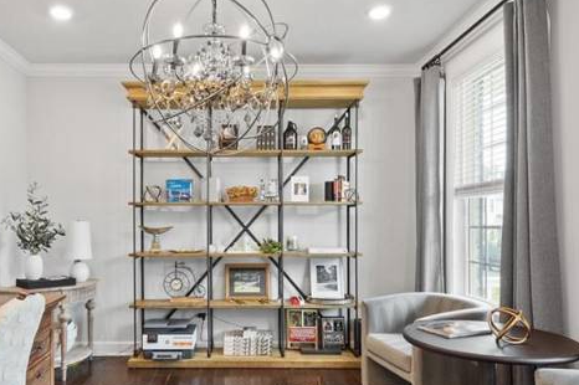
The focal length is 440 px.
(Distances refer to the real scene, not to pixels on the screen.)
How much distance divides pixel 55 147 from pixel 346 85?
9.30 ft

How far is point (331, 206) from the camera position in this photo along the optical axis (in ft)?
14.6

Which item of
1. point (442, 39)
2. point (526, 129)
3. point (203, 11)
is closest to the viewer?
point (526, 129)

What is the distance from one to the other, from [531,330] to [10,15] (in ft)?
12.8

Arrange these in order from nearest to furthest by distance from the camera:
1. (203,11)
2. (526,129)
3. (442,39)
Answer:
(526,129) < (203,11) < (442,39)

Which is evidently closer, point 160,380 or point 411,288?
point 160,380

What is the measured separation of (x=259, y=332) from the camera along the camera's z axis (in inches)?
162

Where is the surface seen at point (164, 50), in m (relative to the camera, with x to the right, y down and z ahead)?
(-1.07, -1.20, 3.71)

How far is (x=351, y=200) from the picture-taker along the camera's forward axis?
14.0 feet

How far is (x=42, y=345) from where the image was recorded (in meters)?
2.61

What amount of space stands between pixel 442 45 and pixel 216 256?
270 cm

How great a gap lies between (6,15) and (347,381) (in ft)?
12.6

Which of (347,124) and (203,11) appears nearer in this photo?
(203,11)

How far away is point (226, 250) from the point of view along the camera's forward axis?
420 centimetres

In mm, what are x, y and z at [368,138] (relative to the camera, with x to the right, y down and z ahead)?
(759, -529, 4545)

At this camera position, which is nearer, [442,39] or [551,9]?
[551,9]

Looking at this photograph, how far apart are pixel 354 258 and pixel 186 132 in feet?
6.92

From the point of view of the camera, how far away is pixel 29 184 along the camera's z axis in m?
4.06

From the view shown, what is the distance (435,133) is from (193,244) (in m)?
2.45

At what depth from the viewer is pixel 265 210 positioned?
4.35 meters

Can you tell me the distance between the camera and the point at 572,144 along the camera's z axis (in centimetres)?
260

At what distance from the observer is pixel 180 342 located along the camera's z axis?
12.5 ft

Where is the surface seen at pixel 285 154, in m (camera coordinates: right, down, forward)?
(-0.06, -0.35, 4.16)
